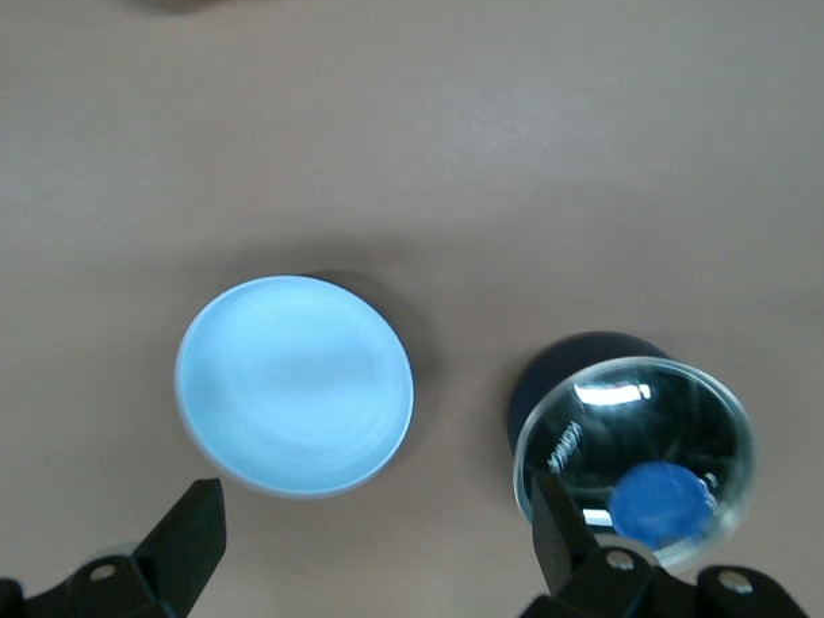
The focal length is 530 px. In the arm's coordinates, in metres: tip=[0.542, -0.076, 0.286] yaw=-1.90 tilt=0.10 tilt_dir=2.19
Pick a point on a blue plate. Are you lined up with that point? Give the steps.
Blue plate: pixel (294, 380)
Where the gripper would land: (416, 299)
Error right in the image ≈ -0.110 m
Error up in the image ≈ -0.074 m
Image right, in the arm's axes = (cos(yaw), sin(yaw)) = (cos(-1.90), sin(-1.90)) = (-0.323, -0.946)
Image up, in the arm's axes = (-sin(yaw), cos(yaw)) = (0.946, -0.323)
Move = error right × image right + error up × image up = -0.110 × (-0.323, -0.946) + (-0.074) × (0.946, -0.323) = (-0.034, 0.128) m
New position = tip + move = (0.542, -0.076) + (-0.034, 0.128) = (0.508, 0.052) m
Distance to move = √((-0.034)² + 0.128²) = 0.132 m
Lined up (within 0.02 m)? 0.132 ≥ 0.02, so no
